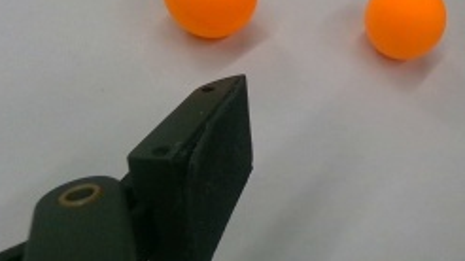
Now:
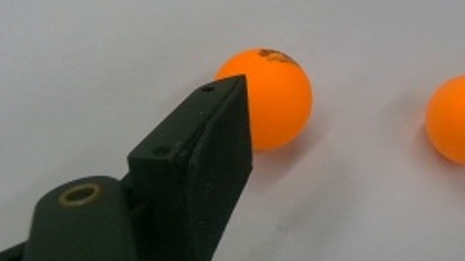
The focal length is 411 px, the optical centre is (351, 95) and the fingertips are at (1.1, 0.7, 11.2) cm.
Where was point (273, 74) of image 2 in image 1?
out of view
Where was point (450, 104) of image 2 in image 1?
[388, 5]
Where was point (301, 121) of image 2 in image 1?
[246, 14]
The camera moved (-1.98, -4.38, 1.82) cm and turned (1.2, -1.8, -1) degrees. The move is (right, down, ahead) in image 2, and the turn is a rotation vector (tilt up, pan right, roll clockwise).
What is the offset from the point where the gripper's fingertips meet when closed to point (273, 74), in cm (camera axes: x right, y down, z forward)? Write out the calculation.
Same point in image 1: out of view, so can't triangulate
Depth by eye ≈ 15.3 cm
Right of the camera = (x − centre x) × depth / focal length = (273 − 351) × 15.3 / 411 = -2.9 cm
Down from the camera = (y − centre y) × depth / focal length = (74 − 95) × 15.3 / 411 = -0.8 cm
Offset = (right, down, depth) − fingertips = (-2.9, -0.8, 15.3) − (1.1, 0.7, 11.2) = (-4.0, -1.5, 4.1) cm
Between the fingers? no
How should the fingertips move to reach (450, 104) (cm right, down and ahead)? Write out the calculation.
Same point in image 1: (388, 5)
Lens distortion: small
With the camera's turn undone = (388, 5) rotated by (-1.2, 1.8, 1) degrees = (402, 14)
Disparity in y = 14 − 104 = -90 px
Pixels from centre = 14 − 95 = -81 px
Depth = (focal length × move down − pixels from centre × move ahead) / disparity = (411 × (-4.38) − (-81) × 1.82) / (-90) = (-1800.18 − (-147.42)) / (-90) = -1652.76 / (-90) = 18.4 cm
Right of the camera = (x − centre x) × depth / focal length = (450 − 351) × 18.4 / 411 = 4.4 cm
Down from the camera = (y − centre y) × depth / focal length = (104 − 95) × 18.4 / 411 = 0.4 cm
Offset = (right, down, depth) − fingertips = (4.4, 0.4, 18.4) − (1.1, 0.7, 11.2) = (3.3, -0.3, 7.2) cm
Between the fingers? no
